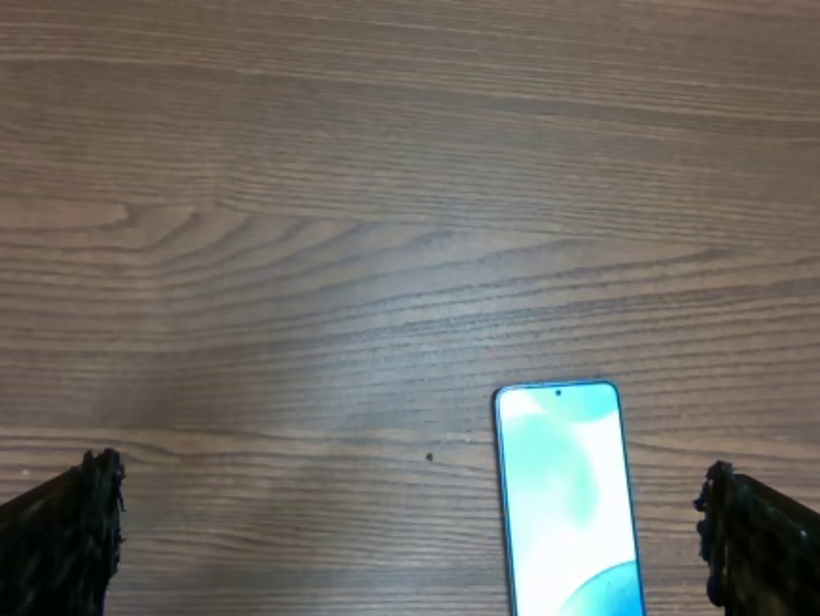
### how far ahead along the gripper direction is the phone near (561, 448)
20.2 cm.

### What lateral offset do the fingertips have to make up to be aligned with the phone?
8.1 cm right.

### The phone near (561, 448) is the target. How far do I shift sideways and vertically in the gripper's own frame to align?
8.1 cm right; 16.6 cm down.

